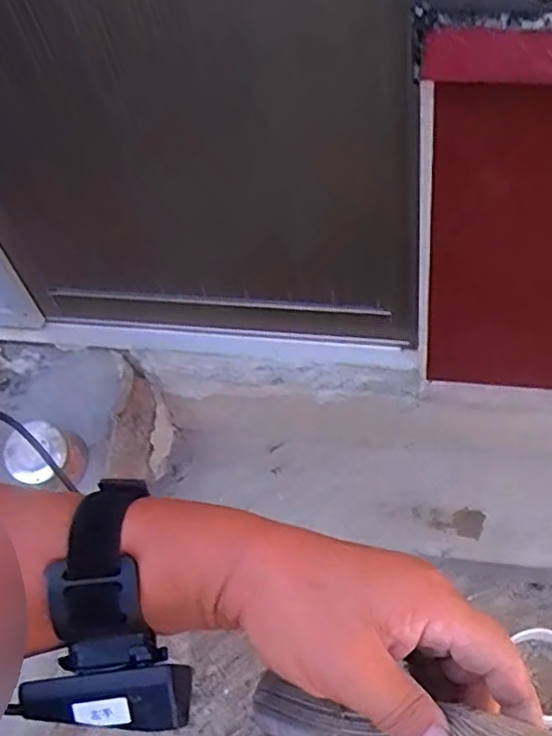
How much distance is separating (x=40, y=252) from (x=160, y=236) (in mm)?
284

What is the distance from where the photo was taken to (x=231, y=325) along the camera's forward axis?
4.669 feet

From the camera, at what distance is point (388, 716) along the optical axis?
245 mm

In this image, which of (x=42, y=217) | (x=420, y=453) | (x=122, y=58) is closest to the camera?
(x=122, y=58)

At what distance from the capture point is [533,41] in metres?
0.752

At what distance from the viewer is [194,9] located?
1.136m

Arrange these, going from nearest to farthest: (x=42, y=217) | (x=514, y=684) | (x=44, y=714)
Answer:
(x=514, y=684) < (x=44, y=714) < (x=42, y=217)

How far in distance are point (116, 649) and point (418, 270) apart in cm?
95.1

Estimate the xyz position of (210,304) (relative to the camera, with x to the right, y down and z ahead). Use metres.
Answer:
(-0.125, -0.113, 1.430)

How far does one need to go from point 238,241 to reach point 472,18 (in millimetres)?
1197

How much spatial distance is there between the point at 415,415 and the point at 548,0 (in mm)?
800

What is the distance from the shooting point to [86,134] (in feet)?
4.721

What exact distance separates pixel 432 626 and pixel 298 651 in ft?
0.189

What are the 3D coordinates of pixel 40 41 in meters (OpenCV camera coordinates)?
(-0.336, -0.460, 1.163)

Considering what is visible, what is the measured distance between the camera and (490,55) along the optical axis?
77.1 cm

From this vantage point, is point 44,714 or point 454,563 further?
point 454,563

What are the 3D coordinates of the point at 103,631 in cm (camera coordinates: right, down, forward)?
(-7.7, 11.9, 28.9)

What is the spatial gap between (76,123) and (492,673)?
4.423 feet

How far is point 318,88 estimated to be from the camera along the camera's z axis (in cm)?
139.3

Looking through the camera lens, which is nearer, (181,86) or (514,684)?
(514,684)

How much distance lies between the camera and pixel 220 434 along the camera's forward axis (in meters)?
1.620

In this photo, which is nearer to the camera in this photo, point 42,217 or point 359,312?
point 359,312

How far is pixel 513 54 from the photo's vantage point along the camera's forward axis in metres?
0.766
